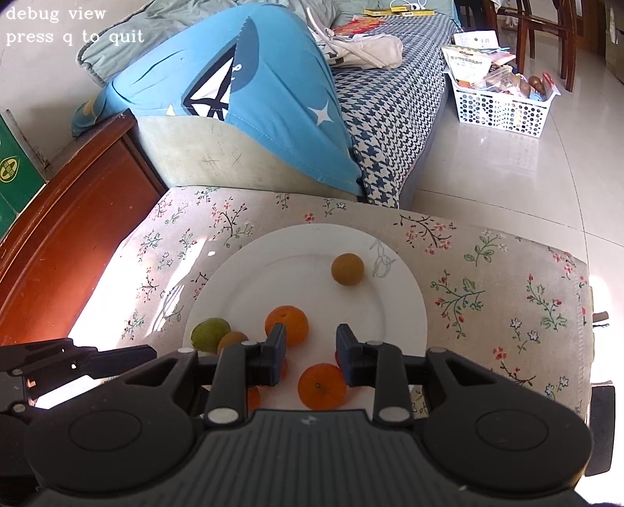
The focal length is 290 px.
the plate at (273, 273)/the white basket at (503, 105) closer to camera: the plate
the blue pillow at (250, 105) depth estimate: 10 inches
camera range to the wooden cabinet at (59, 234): 12 inches
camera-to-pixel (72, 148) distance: 14 inches
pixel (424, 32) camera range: 28 inches
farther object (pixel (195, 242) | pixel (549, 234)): pixel (549, 234)
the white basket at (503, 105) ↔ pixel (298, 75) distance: 37 inches
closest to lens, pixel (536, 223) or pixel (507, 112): pixel (536, 223)
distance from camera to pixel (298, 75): 9 inches
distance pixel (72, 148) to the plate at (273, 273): 18 inches
